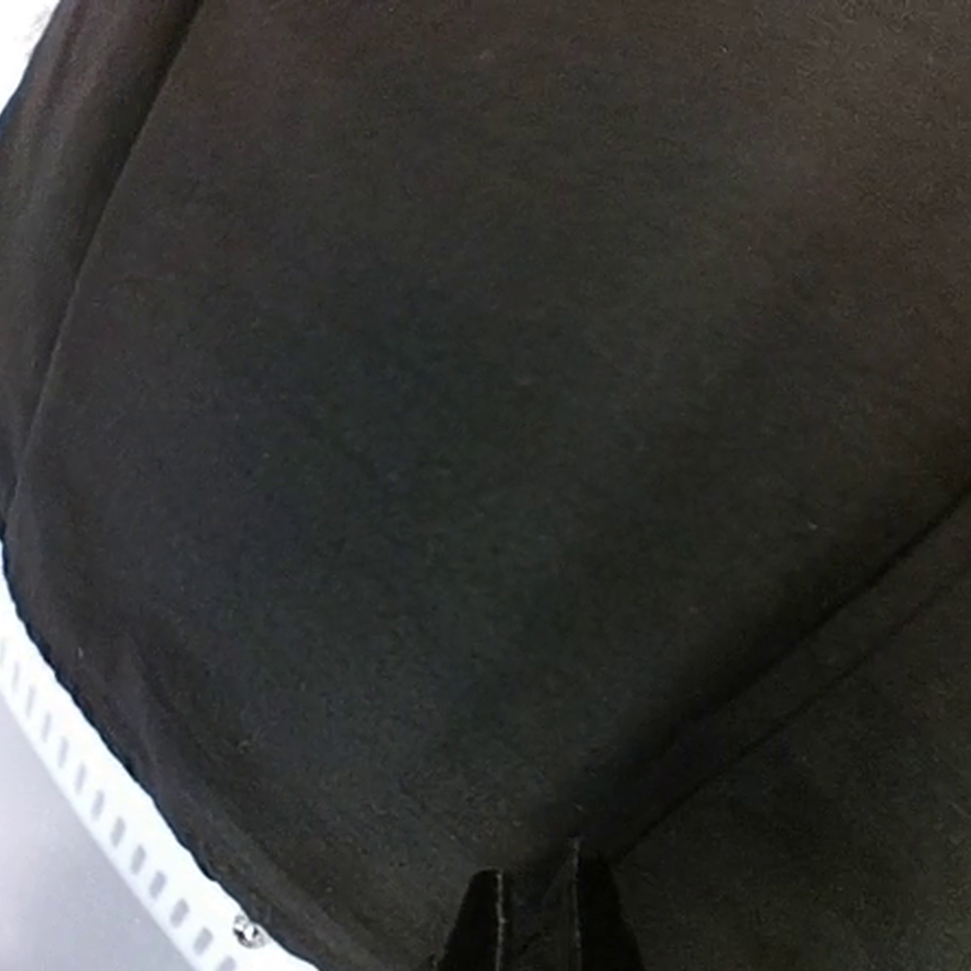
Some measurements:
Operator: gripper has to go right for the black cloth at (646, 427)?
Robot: yes
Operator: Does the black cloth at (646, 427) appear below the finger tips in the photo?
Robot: no
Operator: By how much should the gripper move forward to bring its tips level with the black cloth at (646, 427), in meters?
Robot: 0.035 meters
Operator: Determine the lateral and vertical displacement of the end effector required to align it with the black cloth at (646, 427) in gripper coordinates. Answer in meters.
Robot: 0.019 meters right, then 0.054 meters up
